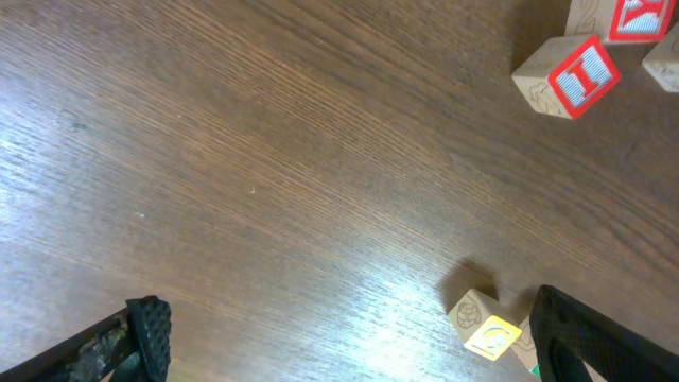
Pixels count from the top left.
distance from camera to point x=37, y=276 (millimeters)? 211 millimeters
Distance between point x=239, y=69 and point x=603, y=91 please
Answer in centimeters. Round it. 19 centimeters
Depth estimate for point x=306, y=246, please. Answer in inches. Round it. 9 inches
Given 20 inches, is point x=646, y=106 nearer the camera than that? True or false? true
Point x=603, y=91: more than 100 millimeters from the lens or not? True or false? true
